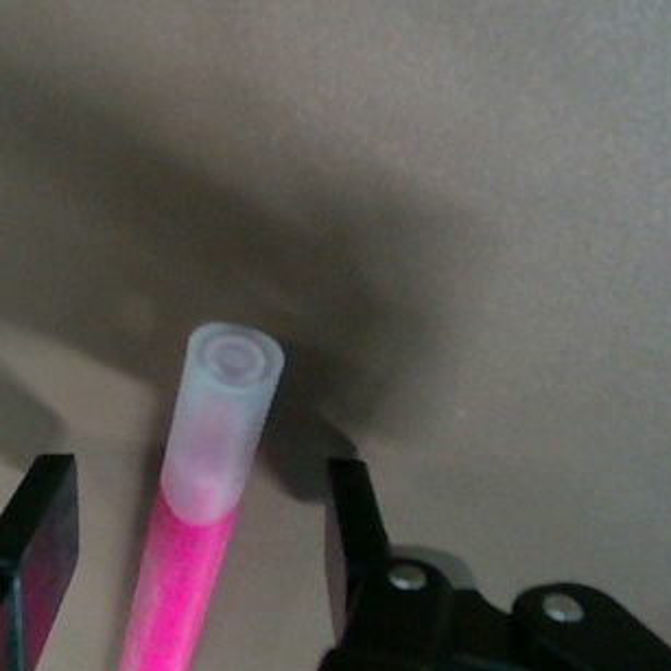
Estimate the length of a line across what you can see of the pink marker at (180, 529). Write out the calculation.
Actual span ≈ 1.5 cm
Edges: (150, 523), (229, 540)
Span in the image = sqrt((229 - 150)^2 + (540 - 523)^2) = 81 px
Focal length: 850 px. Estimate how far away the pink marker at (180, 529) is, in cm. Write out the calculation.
Distance = focal length * actual span / span in the image = 850 * 1.5 / 81 = 15.7 cm
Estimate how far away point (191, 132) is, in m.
0.114
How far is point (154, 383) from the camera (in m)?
0.144
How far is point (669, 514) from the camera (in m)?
0.148
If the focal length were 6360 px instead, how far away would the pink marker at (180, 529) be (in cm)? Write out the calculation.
Distance = focal length * actual span / span in the image = 6360 * 1.5 / 81 = 117.8 cm
